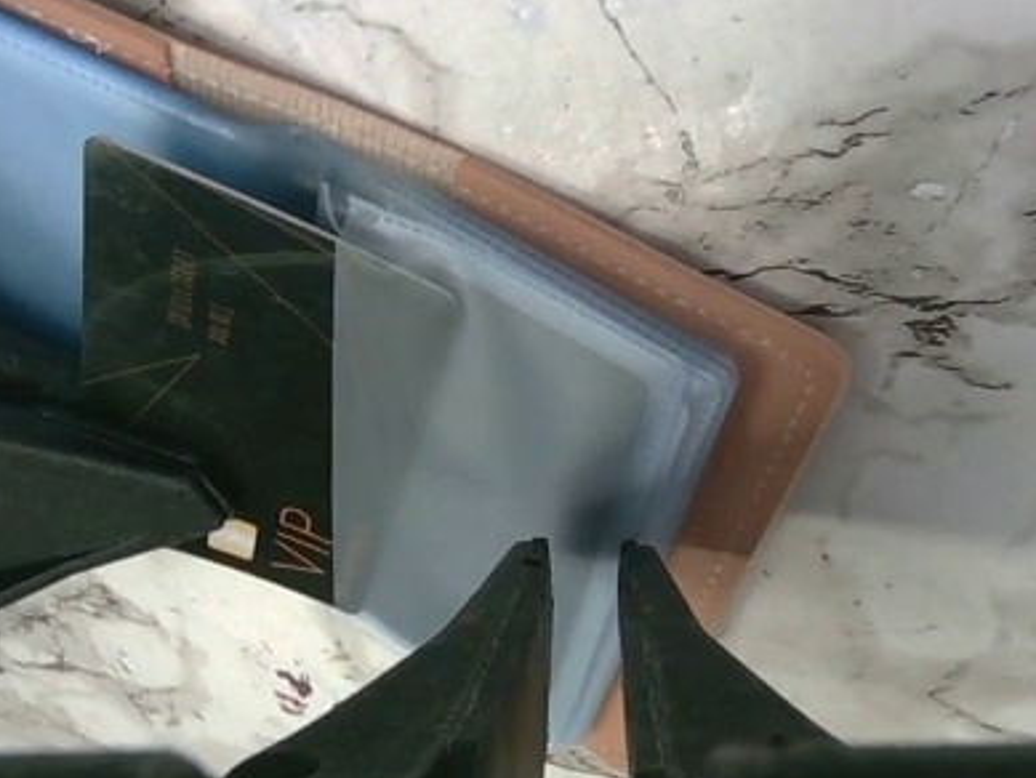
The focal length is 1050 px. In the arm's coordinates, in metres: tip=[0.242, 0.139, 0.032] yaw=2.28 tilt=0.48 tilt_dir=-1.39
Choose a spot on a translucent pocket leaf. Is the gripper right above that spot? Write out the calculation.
Translucent pocket leaf: at (488, 451)
Spot straight below the gripper: (610, 531)
Gap right in the image ≈ -0.020 m
Gap up in the image ≈ 0.008 m
Image right, in the arm's axes = (cos(yaw), sin(yaw)) = (cos(2.28), sin(2.28)) = (-0.651, 0.759)
Image up, in the arm's axes = (-sin(yaw), cos(yaw)) = (-0.759, -0.651)
Move = gap right × image right + gap up × image up = -0.020 × (-0.651, 0.759) + 0.008 × (-0.759, -0.651) = (0.007, -0.020) m
Target = tip + move = (0.242, 0.139) + (0.007, -0.020) = (0.249, 0.119) m
Length of the move = √(0.007² + (-0.020)²) = 0.021 m
Lined up (within 0.02 m)? 0.021 ≥ 0.02, so no
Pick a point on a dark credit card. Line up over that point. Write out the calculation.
Dark credit card: at (203, 345)
Spot straight below the gripper: (610, 531)
Gap right in the image ≈ -0.067 m
Gap up in the image ≈ 0.020 m
Image right, in the arm's axes = (cos(yaw), sin(yaw)) = (cos(2.28), sin(2.28)) = (-0.651, 0.759)
Image up, in the arm's axes = (-sin(yaw), cos(yaw)) = (-0.759, -0.651)
Move = gap right × image right + gap up × image up = -0.067 × (-0.651, 0.759) + 0.020 × (-0.759, -0.651) = (0.028, -0.064) m
Target = tip + move = (0.242, 0.139) + (0.028, -0.064) = (0.270, 0.075) m
Length of the move = √(0.028² + (-0.064)²) = 0.070 m
Already lined up (within 0.02 m)? 0.070 ≥ 0.02, so no
